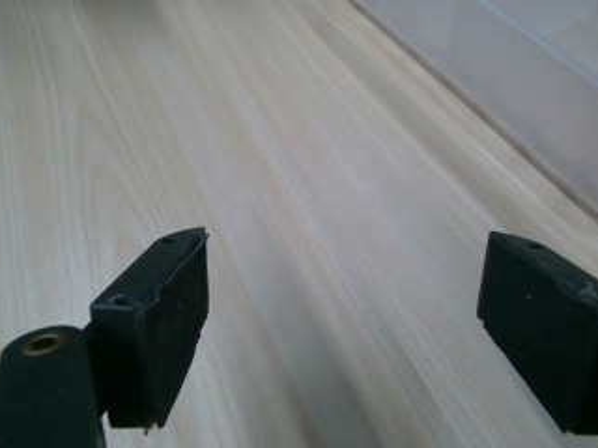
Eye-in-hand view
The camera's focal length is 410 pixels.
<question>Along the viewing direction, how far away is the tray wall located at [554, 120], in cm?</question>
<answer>14.3 cm</answer>
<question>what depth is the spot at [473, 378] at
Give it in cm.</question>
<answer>13.0 cm</answer>
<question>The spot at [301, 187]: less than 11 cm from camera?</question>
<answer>no</answer>
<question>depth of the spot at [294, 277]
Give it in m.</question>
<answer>0.153 m</answer>
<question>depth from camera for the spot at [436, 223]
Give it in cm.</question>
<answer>15.9 cm</answer>
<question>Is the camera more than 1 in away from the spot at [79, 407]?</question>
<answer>yes</answer>
